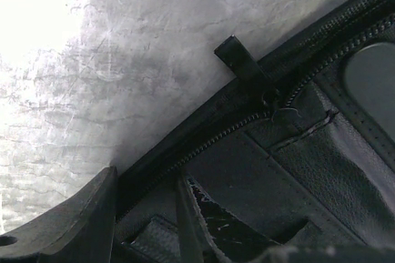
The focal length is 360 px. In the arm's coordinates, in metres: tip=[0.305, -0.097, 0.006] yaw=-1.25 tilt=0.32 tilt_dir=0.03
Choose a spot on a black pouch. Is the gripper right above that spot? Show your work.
Black pouch: pixel (310, 187)
Where the gripper would land: (148, 177)
Error right in the image ≈ 0.073 m
Error up in the image ≈ -0.011 m
Image right, in the arm's axes = (cos(yaw), sin(yaw)) = (cos(-1.25), sin(-1.25)) = (0.315, -0.949)
Image up, in the arm's axes = (-sin(yaw), cos(yaw)) = (0.949, 0.315)
Move = error right * image right + error up * image up = 0.073 * (0.315, -0.949) + (-0.011) * (0.949, 0.315) = (0.013, -0.073) m
Target = tip + move = (0.305, -0.097) + (0.013, -0.073) = (0.318, -0.170) m
Length of the move = sqrt(0.013^2 + (-0.073)^2) = 0.074 m
Lined up (within 0.02 m)? 0.074 >= 0.02, so no
